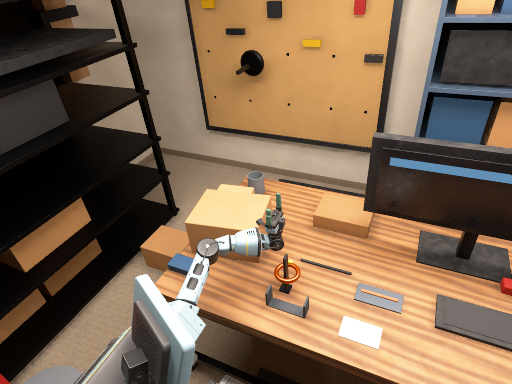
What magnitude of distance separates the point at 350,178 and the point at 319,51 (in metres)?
1.272

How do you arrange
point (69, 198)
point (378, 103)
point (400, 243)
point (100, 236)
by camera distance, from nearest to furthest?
point (400, 243) → point (69, 198) → point (378, 103) → point (100, 236)

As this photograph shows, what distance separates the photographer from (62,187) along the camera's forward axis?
240.6 cm

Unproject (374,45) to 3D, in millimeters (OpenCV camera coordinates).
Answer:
(909, -1123, 2677)

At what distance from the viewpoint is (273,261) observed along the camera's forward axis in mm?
1794

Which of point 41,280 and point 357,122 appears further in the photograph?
point 357,122

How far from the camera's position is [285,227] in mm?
2000

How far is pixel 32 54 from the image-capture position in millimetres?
2009

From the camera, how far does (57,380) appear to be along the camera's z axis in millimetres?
1719

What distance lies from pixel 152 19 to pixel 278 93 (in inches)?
58.40

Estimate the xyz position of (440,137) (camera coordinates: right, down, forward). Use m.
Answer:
(1.262, -0.373, 2.388)

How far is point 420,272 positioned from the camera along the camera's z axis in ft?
5.464

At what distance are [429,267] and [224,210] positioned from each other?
104.5cm

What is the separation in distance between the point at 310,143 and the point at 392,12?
128.4 cm

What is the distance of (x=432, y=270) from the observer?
167.0cm

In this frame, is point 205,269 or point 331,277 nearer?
point 205,269

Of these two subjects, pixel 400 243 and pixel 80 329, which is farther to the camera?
pixel 80 329

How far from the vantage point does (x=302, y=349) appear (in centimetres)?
141.6

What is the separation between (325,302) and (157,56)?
3162 millimetres

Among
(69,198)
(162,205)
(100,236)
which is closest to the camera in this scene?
(69,198)

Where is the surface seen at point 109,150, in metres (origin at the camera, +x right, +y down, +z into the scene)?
(-1.180, -0.334, 2.813)

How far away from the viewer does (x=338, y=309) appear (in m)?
1.534

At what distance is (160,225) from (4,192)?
120.9 centimetres
